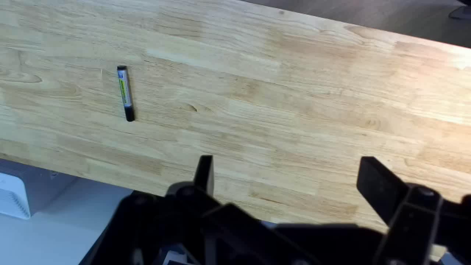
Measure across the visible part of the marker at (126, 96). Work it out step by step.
Physical size ≈ 12.9 cm
Edge pixels: (121, 65), (130, 121)
Size in the image = sqrt((130 - 121)^2 + (121 - 65)^2) = 57 px
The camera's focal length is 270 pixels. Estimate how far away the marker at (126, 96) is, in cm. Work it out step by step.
Distance from the camera = focal length * physical size / size in the image = 270 * 12.9 / 57 = 61.1 cm
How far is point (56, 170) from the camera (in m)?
0.747
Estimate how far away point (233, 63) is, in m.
0.554
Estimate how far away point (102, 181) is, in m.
0.742
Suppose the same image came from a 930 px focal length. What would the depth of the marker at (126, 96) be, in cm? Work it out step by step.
Distance from the camera = focal length * physical size / size in the image = 930 * 12.9 / 57 = 210.5 cm
